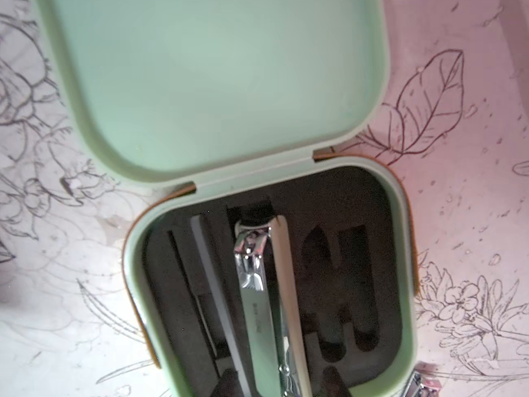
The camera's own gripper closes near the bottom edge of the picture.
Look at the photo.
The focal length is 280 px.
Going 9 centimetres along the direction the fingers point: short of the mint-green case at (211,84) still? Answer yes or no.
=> no
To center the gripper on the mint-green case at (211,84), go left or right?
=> left
